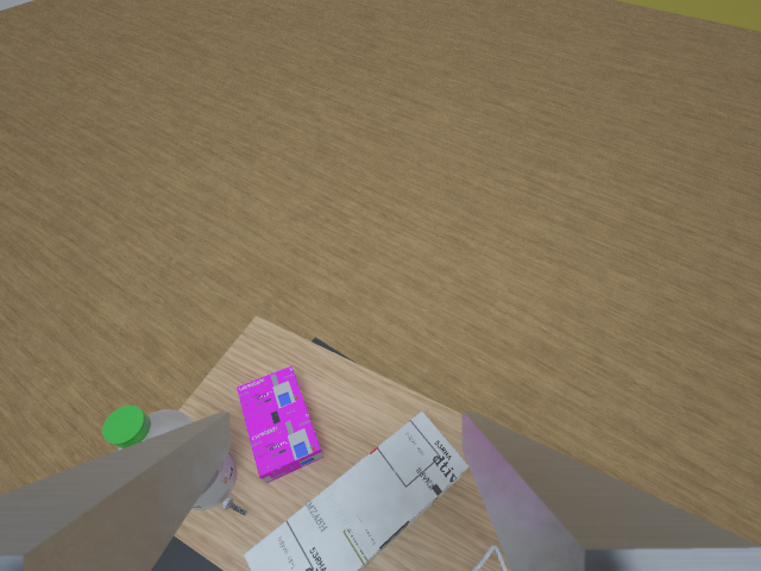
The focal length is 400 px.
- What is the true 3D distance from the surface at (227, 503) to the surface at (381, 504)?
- 18.0 cm
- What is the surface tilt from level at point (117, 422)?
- 0°
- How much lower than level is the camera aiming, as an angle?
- 53°
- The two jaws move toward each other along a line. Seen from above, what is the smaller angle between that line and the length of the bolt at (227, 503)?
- 25°
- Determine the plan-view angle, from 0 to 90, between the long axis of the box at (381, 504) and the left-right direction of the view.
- 38°
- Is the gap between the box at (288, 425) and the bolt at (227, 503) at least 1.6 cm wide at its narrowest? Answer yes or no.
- yes
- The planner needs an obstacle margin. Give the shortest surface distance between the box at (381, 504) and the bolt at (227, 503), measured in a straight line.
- 4.4 cm
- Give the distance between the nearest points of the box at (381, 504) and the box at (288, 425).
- 4.4 cm
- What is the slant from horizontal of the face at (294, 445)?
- 0°
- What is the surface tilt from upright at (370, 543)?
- 90°
